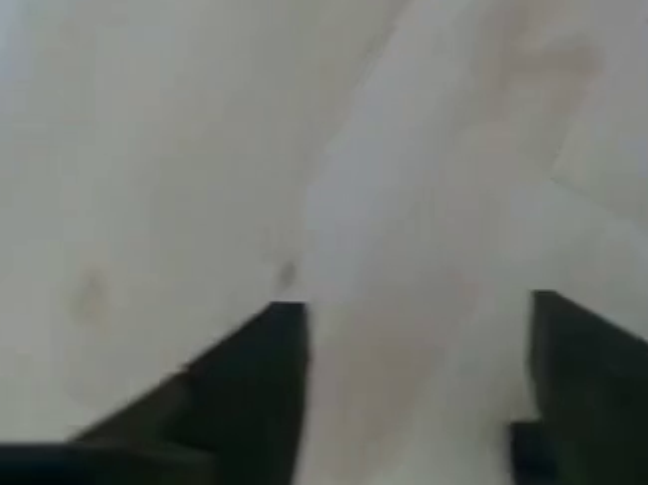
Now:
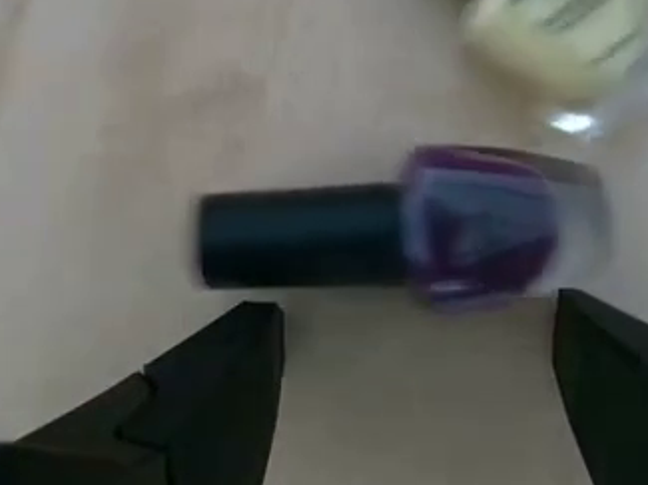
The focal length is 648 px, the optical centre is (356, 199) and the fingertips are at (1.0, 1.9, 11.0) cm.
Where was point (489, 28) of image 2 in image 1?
out of view
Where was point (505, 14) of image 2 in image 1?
out of view
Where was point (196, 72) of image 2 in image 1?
[551, 40]
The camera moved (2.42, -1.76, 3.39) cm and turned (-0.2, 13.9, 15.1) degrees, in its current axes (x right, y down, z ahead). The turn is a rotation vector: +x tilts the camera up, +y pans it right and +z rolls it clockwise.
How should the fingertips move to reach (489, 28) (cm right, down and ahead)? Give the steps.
Match in image 1: out of view, so can't triangulate
Estimated depth ≈ 9.9 cm
Right of the camera = (x - centre x) × depth / focal length = (489 - 356) × 9.9 / 648 = 2.0 cm
Down from the camera = (y - centre y) × depth / focal length = (28 - 199) × 9.9 / 648 = -2.6 cm
Offset = (right, down, depth) - fingertips = (2.0, -2.6, 9.9) - (1.0, 1.9, 11.0) = (1.0, -4.5, -1.1) cm
Between the fingers? no
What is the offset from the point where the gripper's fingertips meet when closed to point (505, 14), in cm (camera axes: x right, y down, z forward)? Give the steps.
Match in image 1: out of view, so can't triangulate
Estimated depth ≈ 9.8 cm
Right of the camera = (x - centre x) × depth / focal length = (505 - 356) × 9.8 / 648 = 2.3 cm
Down from the camera = (y - centre y) × depth / focal length = (14 - 199) × 9.8 / 648 = -2.8 cm
Offset = (right, down, depth) - fingertips = (2.3, -2.8, 9.8) - (1.0, 1.9, 11.0) = (1.3, -4.7, -1.2) cm
Between the fingers? no
